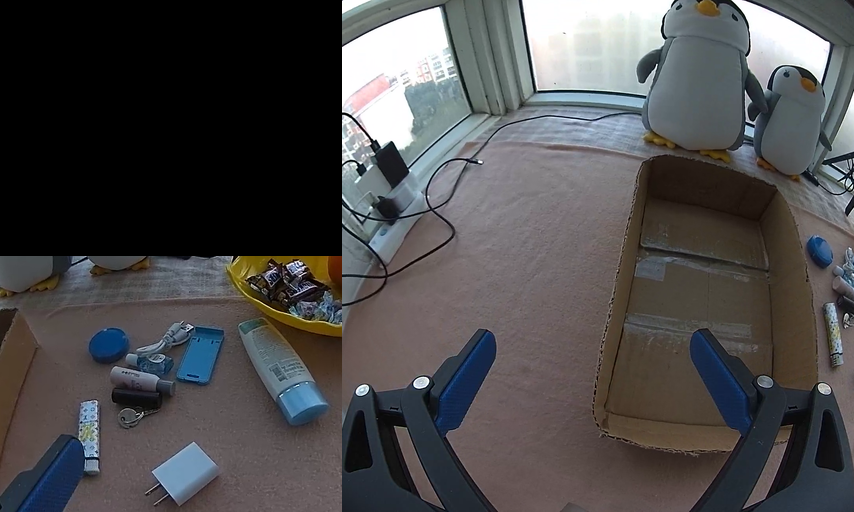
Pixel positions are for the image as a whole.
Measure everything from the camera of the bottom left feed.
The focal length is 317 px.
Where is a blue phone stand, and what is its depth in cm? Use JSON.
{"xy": [200, 354], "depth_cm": 35.5}
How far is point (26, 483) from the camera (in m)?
0.07
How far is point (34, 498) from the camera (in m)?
0.07
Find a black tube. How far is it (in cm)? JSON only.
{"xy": [136, 398], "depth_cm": 30.9}
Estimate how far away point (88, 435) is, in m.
0.28
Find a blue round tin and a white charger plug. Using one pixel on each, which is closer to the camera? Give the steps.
Blue round tin: at (108, 344), depth ≈ 36.5 cm
White charger plug: at (187, 473), depth ≈ 24.4 cm
Comparison: 24.4 < 36.5
Closer to the camera: white charger plug
